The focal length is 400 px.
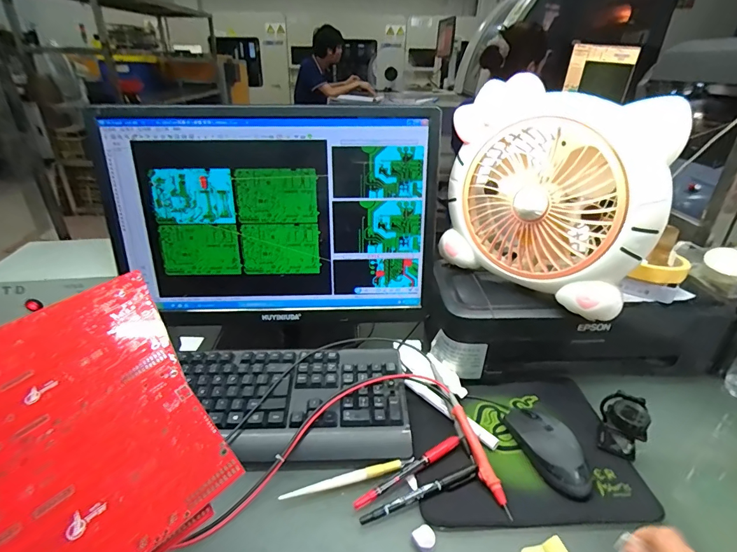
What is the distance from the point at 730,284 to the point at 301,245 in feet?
1.999

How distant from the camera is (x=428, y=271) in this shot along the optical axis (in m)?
0.563

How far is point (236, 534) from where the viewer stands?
1.219 feet

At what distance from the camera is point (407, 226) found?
21.15 inches

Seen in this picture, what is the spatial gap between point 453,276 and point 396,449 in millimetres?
253

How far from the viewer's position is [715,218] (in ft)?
2.242

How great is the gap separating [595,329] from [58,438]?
21.91 inches

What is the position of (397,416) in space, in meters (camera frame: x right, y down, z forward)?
(0.034, 0.167, 0.476)

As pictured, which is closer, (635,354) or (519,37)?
(635,354)

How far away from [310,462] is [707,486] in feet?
2.018

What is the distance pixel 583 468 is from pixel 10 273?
0.738 metres

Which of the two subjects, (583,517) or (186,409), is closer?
(186,409)

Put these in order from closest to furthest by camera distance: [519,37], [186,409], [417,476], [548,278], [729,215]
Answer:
[186,409]
[417,476]
[548,278]
[729,215]
[519,37]

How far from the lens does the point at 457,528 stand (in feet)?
1.279

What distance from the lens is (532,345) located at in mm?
528

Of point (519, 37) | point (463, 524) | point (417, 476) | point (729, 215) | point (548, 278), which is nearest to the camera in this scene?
point (463, 524)

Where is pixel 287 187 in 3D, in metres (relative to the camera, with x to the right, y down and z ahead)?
(-0.102, -0.113, 0.507)

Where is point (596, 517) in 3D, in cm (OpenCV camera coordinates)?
(22.7, 24.1, 39.8)

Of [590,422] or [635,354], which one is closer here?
[590,422]

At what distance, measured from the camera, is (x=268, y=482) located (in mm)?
414

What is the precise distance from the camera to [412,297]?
0.570 meters

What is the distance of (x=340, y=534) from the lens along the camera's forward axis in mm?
382

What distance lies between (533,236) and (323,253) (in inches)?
10.68
